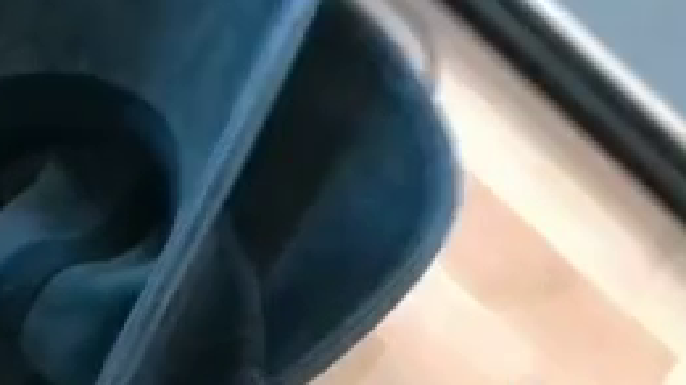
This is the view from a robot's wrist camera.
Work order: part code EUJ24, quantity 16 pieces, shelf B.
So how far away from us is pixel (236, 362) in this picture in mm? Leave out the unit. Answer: 223
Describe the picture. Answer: A blurry close-up shows a dark blue, curved, fabric-like item with a shadowy opening, over a pale peach surface with a black strip at the upper right.
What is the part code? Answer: EUJ24
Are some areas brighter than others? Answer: Yes, they are.
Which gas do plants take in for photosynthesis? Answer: Carbon dioxide
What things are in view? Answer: Dark blue fabric-like item, pale peach surface, black strip
